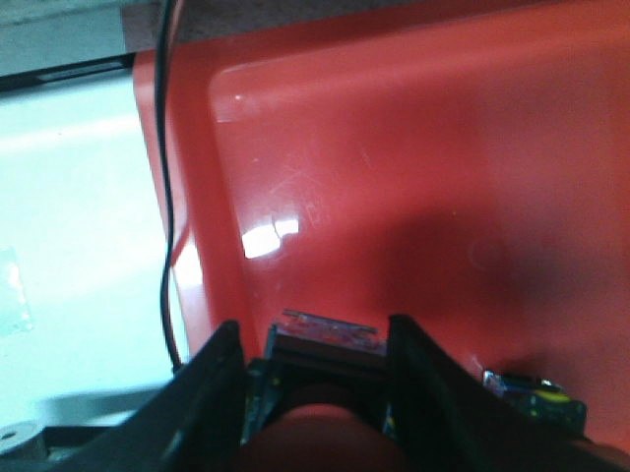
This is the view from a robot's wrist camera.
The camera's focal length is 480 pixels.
Ranking the surface at [84, 159] and the surface at [170, 146] by depth, the farther comes out as the surface at [84, 159].
From the lens, the red tray near [394, 177] is about 0.223 meters away.
A string stretched from the red tray near [394, 177] to the surface at [309, 88] would measure 0.056 meters.
Looking through the camera, the surface at [611, 362] is about 0.224 meters away.
In camera coordinates, the surface at [268, 23] has a depth of 0.214 meters.
The range from the camera to the surface at [337, 289] is 0.225 meters.
The camera is separated from the surface at [309, 88] by 0.221 meters.
